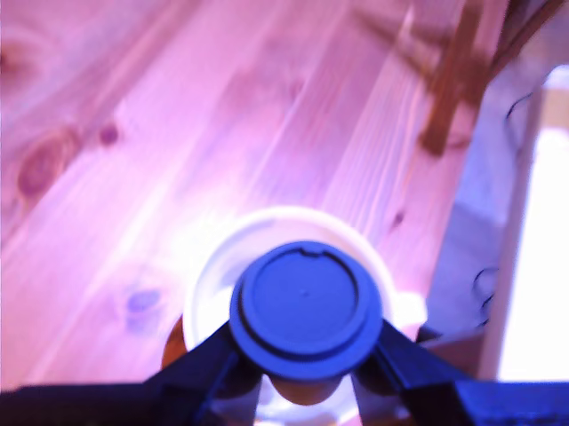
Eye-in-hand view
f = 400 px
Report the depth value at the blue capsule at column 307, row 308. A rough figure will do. 9 cm
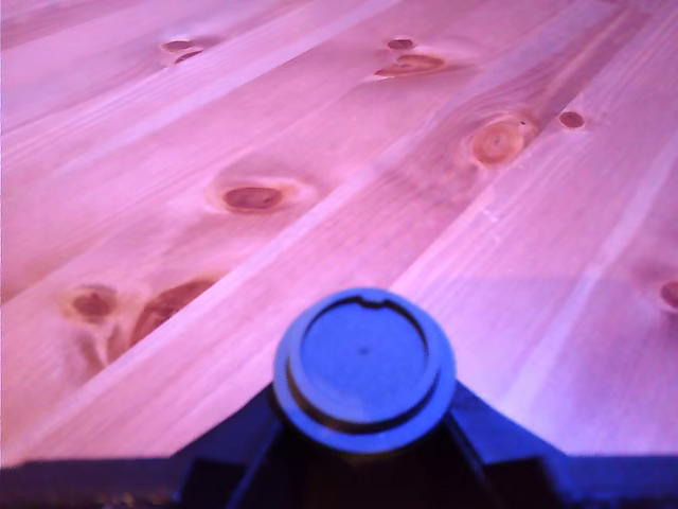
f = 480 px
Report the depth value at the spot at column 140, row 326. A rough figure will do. 15 cm
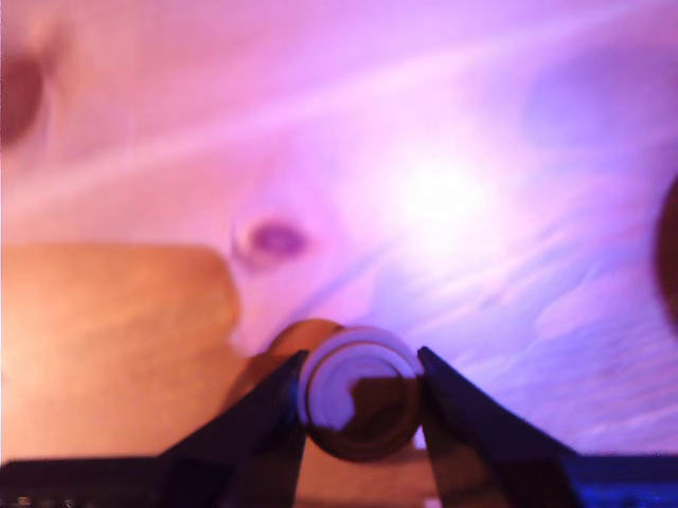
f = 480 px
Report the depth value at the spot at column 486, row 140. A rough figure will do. 15 cm
